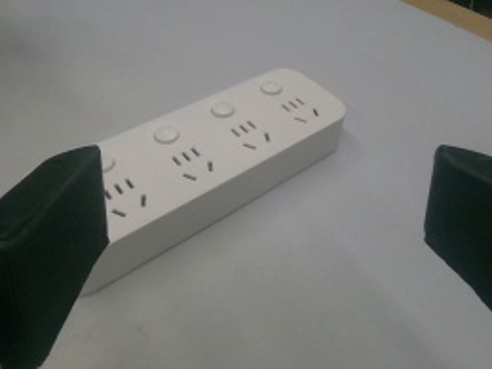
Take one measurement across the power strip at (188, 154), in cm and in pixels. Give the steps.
Physical size ≈ 7.1 cm
Opposite edges: (167, 117), (224, 216)
Size in the image = √((224 - 167)² + (216 - 117)²) = 114 px
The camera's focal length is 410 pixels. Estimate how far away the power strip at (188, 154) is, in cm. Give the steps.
Distance = focal length · physical size / size in the image = 410 · 7.1 / 114 = 25.5 cm
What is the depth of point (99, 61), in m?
0.365
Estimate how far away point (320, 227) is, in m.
0.243
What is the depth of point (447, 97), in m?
0.347
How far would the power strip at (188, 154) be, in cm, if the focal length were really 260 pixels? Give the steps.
Distance = focal length · physical size / size in the image = 260 · 7.1 / 114 = 16.2 cm
